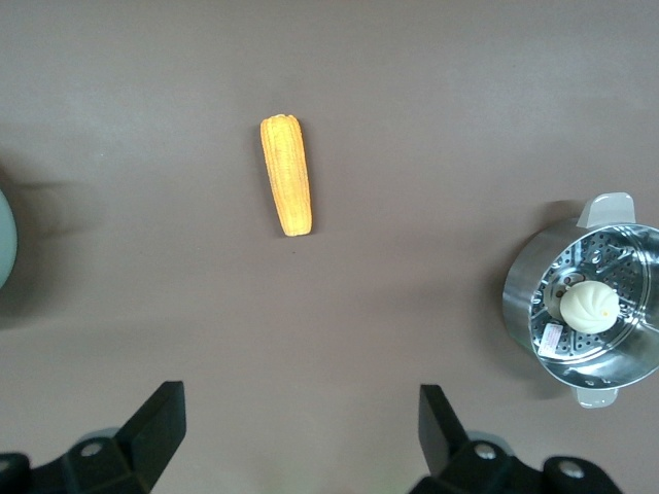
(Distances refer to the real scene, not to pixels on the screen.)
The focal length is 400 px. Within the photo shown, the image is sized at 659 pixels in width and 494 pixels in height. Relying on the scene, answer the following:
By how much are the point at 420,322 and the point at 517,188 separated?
24.2cm

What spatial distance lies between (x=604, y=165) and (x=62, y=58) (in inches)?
29.41

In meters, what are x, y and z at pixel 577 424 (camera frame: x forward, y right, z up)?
(0.668, 0.415, -0.298)

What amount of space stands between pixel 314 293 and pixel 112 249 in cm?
28.8

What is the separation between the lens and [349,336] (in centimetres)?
60.4

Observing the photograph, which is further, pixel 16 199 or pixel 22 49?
pixel 16 199

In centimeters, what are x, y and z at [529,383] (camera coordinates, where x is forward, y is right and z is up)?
(64.4, 32.2, -22.0)

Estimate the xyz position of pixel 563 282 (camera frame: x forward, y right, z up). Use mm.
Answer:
(599, 350, -51)

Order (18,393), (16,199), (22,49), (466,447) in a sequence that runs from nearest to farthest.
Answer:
(466,447), (22,49), (16,199), (18,393)

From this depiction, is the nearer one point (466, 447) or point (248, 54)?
point (466, 447)

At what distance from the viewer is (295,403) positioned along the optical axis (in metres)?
0.62

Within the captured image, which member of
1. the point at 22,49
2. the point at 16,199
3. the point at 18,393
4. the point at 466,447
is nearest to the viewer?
the point at 466,447

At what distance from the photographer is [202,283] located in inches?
22.43

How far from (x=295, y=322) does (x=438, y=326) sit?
8.60 inches

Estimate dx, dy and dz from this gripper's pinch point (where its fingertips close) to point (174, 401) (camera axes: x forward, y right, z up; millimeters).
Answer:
(-24, -45, 5)

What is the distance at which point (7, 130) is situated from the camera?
1.662 ft

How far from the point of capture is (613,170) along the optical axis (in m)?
0.58

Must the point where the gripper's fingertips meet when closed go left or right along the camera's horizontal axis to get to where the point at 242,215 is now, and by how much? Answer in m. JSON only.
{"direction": "left", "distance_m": 0.113}

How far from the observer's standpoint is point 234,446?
2.071 feet

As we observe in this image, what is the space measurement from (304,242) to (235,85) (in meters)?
0.23

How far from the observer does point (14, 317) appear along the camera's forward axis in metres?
0.56

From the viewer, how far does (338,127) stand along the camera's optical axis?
1.756 ft

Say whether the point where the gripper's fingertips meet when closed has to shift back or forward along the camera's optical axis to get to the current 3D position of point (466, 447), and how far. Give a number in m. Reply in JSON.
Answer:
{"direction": "back", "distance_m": 0.056}

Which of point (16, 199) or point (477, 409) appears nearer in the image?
point (16, 199)

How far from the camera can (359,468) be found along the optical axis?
657 millimetres

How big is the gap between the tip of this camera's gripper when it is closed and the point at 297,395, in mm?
488

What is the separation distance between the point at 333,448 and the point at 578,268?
0.47 metres
